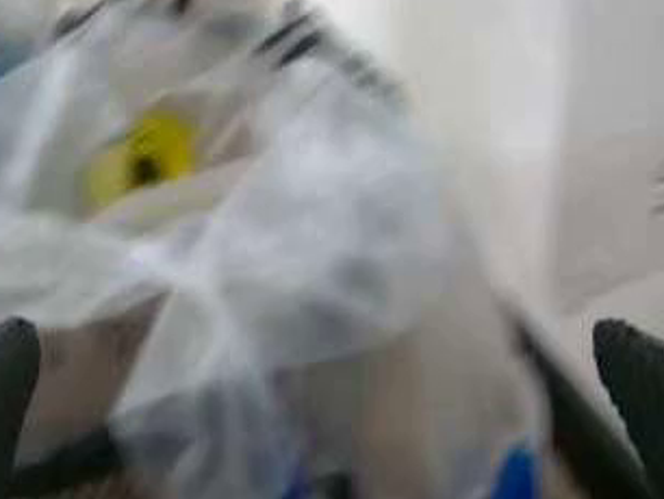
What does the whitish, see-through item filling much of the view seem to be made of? It seems to be made of thin plastic.
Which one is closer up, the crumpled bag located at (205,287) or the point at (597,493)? The crumpled bag located at (205,287).
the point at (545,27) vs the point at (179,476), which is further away The point at (545,27).
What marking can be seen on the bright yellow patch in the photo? It has a small dark spot on it.
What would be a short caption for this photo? Blurry close-up of a crumpled, see-through bag
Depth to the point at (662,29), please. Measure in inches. Roughly 15.3 inches.
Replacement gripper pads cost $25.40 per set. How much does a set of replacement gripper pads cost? A set of replacement gripper pads costs $25.40.
